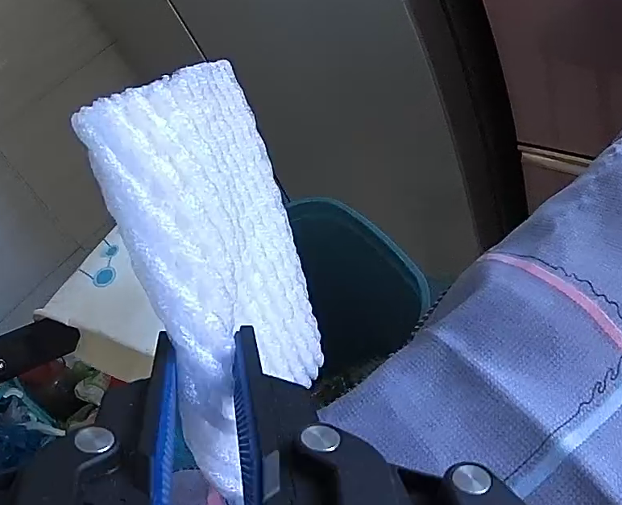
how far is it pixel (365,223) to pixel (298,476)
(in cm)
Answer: 27.6cm
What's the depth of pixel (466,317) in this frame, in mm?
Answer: 197mm
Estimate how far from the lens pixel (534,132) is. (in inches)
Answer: 25.8in
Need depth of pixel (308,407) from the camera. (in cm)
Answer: 9.4cm
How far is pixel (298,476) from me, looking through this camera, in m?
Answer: 0.076m
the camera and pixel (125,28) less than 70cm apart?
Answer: nope
